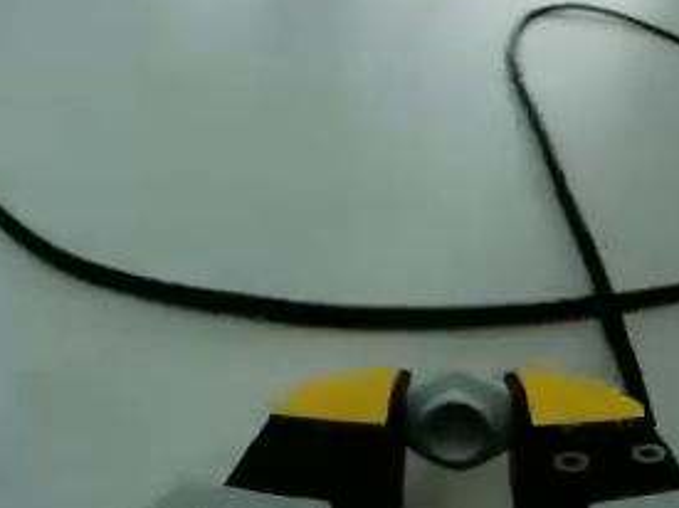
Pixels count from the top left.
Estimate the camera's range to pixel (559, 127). 251 mm
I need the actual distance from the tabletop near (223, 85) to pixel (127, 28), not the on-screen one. 89 mm
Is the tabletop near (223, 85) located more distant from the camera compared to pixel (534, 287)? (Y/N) Y
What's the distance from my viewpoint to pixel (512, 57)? 286 mm
